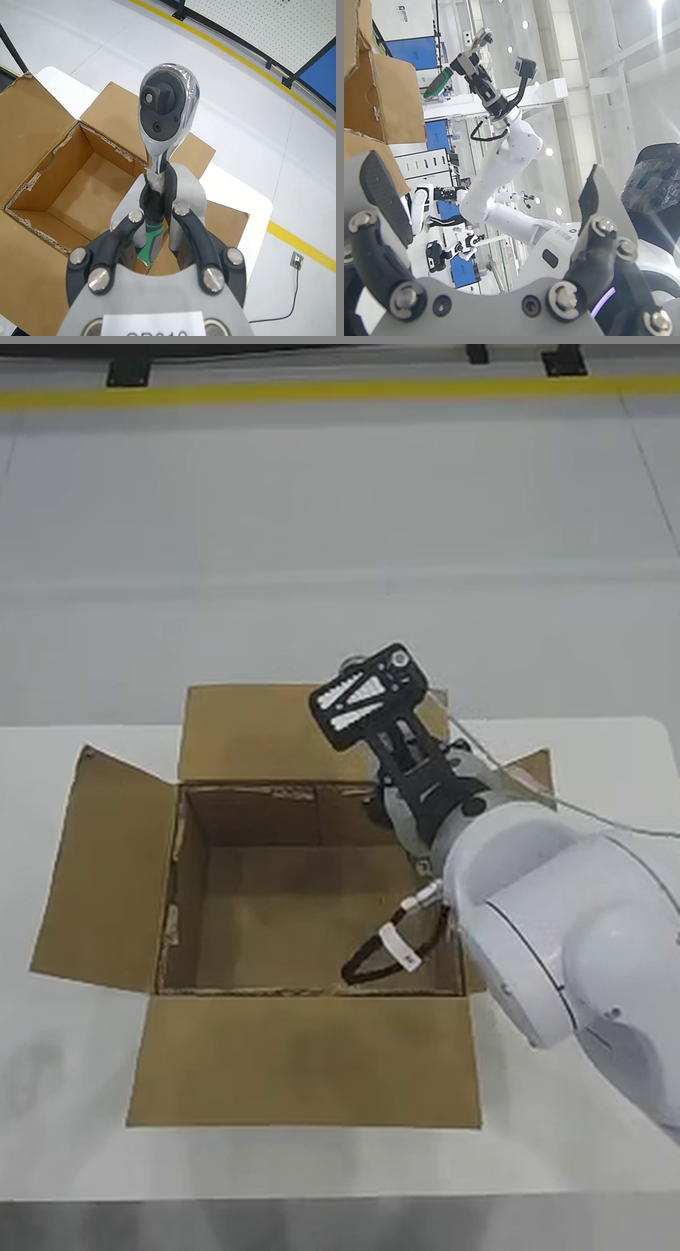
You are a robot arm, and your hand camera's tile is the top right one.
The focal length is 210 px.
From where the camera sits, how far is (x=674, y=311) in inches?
12.02

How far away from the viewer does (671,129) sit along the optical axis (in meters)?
3.85

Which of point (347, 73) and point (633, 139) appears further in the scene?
point (633, 139)

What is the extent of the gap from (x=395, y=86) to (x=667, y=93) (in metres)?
4.51

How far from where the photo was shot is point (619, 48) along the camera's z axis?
4327 millimetres

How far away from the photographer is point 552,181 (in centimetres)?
623.4

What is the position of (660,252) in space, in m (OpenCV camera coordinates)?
(0.314, 0.181, 0.478)

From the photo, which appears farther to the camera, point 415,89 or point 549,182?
point 549,182

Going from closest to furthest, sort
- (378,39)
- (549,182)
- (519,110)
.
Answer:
1. (519,110)
2. (378,39)
3. (549,182)

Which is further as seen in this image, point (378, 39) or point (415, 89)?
point (378, 39)

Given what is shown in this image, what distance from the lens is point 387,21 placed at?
291.9 centimetres

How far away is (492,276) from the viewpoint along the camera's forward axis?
6.62 m

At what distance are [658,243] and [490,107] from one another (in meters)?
0.49

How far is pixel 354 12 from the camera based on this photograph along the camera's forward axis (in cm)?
13.2

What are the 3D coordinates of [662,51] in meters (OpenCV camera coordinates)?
(2.600, -2.013, 3.669)

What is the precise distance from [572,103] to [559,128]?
2.639 feet

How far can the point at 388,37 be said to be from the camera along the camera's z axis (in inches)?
129.05

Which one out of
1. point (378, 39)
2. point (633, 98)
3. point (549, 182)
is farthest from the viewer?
point (549, 182)

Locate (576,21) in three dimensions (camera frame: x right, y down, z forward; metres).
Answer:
(1.510, -3.430, 4.891)

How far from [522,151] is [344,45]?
16.58 inches

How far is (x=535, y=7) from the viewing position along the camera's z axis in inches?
204.85

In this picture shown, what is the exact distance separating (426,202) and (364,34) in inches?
85.96

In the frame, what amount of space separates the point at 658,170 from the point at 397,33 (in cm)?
421.0
